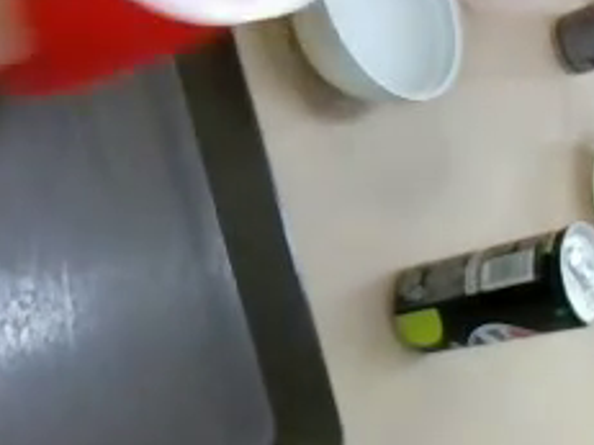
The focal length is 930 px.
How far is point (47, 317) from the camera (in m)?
0.390
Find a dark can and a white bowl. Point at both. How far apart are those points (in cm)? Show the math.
Dark can: pixel (541, 284), depth ≈ 43.6 cm
White bowl: pixel (381, 32), depth ≈ 56.0 cm
Gap in the image plane ≈ 16.1 cm
Depth gap = 56.0 - 43.6 = 12.4 cm
Straight-line distance = √(gap in the image plane² + depth gap²) = √(16.1² + 12.4²) = 20.3 cm
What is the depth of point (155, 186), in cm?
44.4
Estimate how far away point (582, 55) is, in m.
0.714
